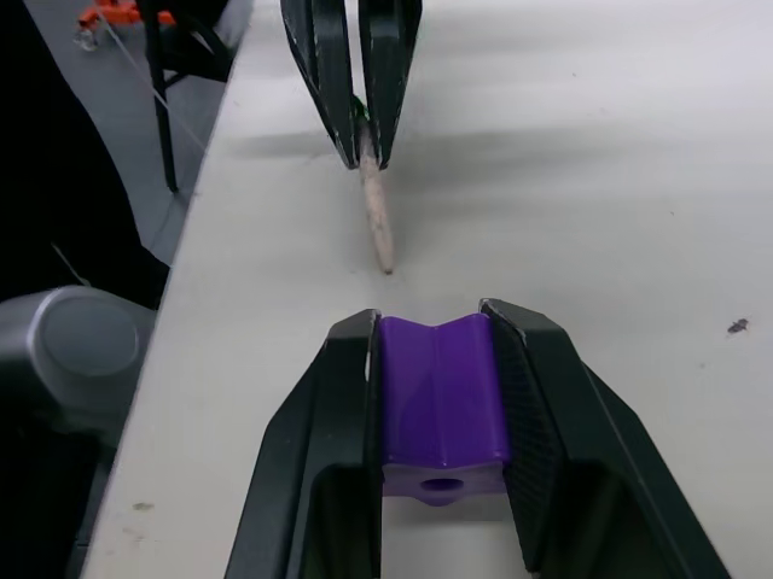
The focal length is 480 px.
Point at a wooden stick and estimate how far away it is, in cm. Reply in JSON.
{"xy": [368, 163], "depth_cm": 12.1}
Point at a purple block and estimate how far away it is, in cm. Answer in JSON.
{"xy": [447, 451], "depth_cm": 7.6}
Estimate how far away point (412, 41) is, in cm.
12.3
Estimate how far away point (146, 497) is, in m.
0.112
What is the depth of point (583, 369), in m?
0.069
